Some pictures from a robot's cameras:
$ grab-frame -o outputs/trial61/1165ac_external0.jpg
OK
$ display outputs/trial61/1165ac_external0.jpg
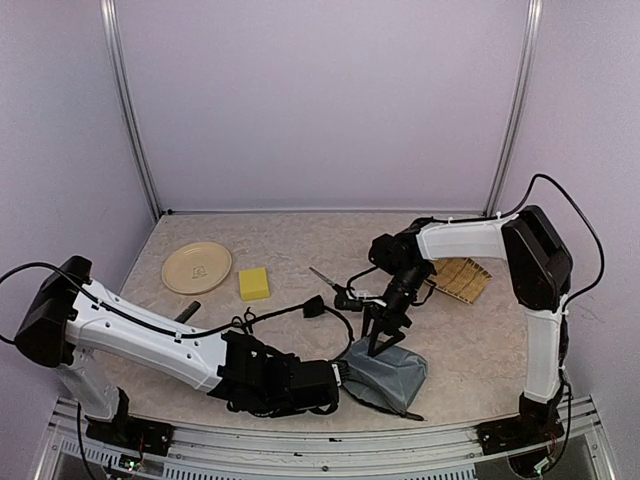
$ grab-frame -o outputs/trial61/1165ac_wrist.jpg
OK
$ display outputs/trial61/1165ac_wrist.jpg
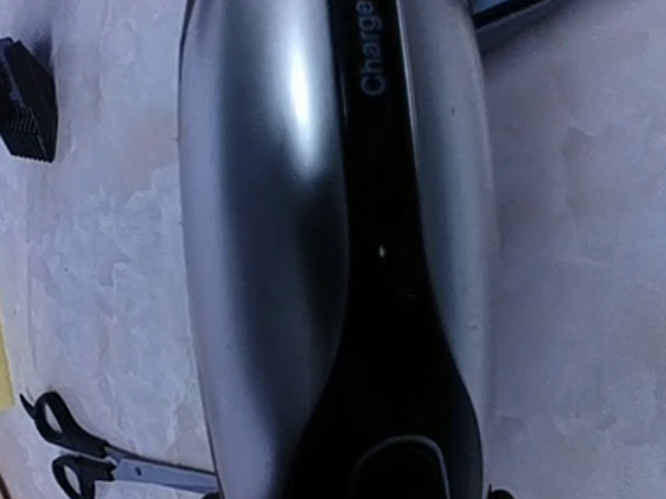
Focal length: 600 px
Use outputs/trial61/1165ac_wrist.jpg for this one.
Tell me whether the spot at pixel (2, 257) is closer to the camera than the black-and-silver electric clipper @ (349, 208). no
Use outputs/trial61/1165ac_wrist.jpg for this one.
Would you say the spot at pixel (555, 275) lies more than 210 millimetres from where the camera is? no
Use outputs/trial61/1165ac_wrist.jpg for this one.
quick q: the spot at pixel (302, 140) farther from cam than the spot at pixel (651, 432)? no
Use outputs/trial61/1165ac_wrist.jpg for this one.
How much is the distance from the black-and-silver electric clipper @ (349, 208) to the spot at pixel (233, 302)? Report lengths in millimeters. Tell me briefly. roughly 16 millimetres
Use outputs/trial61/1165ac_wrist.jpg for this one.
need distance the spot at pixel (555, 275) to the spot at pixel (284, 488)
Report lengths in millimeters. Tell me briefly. Roughly 83 millimetres in a straight line.
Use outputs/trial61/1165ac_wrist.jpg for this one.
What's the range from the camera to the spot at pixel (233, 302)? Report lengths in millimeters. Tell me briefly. Approximately 61 millimetres.
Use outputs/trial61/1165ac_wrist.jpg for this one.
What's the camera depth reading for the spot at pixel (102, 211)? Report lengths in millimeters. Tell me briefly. Roughly 213 millimetres.
